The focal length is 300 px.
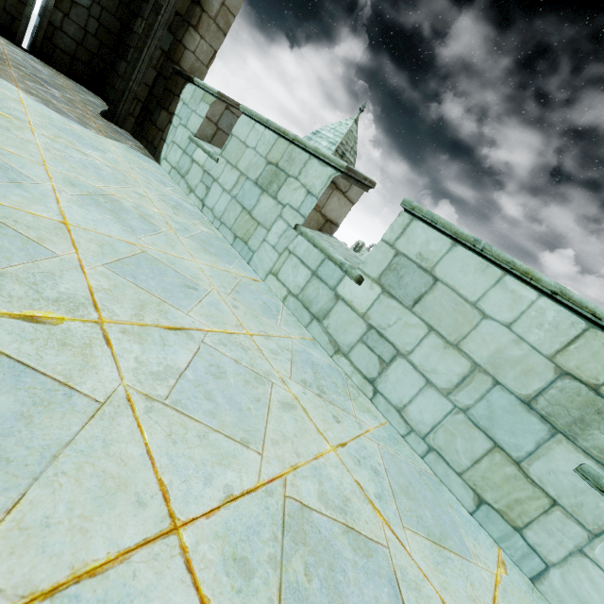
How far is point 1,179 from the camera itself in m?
2.08

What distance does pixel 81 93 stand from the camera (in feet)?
23.2

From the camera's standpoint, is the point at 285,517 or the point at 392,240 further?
the point at 392,240

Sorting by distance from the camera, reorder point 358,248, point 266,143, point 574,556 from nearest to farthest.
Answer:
point 574,556, point 266,143, point 358,248

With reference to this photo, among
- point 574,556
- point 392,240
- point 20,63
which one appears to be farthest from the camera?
point 20,63

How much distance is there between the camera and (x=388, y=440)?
2393 millimetres

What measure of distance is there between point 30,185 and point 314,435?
8.97 ft

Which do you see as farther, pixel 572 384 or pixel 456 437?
pixel 456 437

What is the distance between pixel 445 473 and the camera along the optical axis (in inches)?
92.7

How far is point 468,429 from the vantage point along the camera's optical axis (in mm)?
2309

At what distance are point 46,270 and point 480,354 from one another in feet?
9.54

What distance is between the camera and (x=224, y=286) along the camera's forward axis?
2910mm

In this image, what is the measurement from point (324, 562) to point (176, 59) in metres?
8.05

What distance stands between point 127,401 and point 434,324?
227 cm

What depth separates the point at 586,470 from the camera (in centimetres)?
190

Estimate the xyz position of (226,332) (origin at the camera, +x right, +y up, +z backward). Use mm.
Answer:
(-562, -227, -2232)

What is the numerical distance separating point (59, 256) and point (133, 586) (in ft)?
5.67

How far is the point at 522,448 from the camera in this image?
212 centimetres

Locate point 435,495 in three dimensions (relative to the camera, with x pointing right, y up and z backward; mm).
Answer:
(949, -1378, -2146)

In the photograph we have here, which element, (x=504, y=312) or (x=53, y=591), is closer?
(x=53, y=591)

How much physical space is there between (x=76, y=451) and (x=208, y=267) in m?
2.22

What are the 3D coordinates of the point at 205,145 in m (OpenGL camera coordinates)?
(-1.61, 2.59, -5.01)

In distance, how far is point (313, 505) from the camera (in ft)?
4.70
